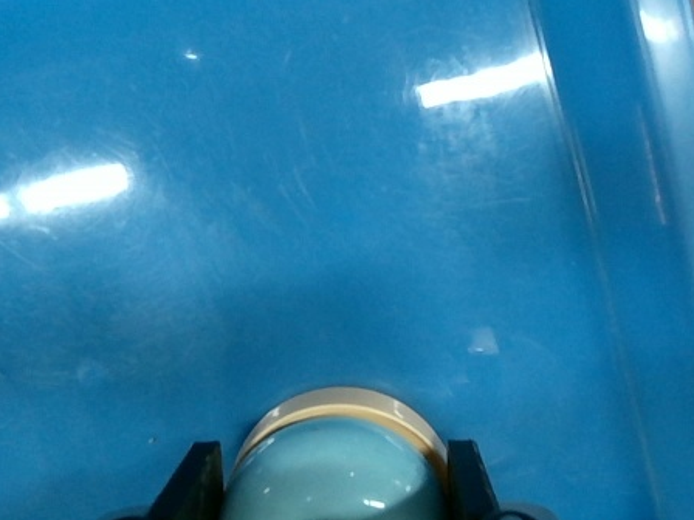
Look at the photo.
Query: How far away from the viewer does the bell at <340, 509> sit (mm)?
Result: 135
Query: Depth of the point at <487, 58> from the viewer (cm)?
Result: 15.4
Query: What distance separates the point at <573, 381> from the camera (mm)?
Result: 162
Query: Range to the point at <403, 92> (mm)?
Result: 156
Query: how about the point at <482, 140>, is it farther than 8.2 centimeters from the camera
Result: Yes.
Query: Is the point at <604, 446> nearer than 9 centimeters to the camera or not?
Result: No.
